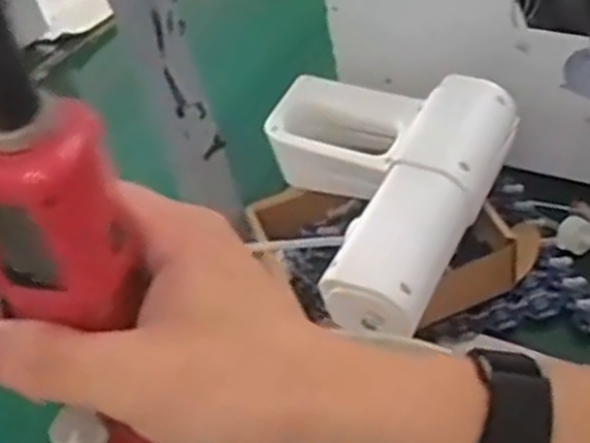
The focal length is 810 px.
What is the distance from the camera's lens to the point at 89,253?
0.242 meters

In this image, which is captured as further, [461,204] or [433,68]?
[433,68]

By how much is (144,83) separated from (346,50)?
0.223 meters

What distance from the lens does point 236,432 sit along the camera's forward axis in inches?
10.39

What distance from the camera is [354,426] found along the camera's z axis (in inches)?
10.81

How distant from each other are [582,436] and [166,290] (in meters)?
0.155

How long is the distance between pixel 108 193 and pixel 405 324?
0.282 m

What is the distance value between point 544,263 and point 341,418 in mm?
389

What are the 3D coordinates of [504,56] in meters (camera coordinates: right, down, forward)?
(0.166, -0.131, 0.625)

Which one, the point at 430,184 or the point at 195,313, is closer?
the point at 195,313

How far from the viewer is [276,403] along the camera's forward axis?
26.4 centimetres

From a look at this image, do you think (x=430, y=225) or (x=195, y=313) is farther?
(x=430, y=225)

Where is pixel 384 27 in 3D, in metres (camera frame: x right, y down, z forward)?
(0.075, -0.164, 0.675)

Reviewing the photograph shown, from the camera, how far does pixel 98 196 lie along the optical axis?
246mm

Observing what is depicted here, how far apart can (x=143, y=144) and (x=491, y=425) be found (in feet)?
1.168

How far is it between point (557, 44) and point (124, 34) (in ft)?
1.030

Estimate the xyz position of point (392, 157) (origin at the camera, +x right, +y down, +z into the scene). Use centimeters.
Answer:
(7.0, -4.6, 57.9)

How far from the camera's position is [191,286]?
262mm

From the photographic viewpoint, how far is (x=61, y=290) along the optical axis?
0.247 metres

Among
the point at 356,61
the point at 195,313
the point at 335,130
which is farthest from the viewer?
the point at 356,61

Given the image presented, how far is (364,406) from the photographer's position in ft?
0.894

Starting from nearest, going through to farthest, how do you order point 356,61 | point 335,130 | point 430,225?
point 430,225
point 335,130
point 356,61

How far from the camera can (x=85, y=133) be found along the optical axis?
0.235m
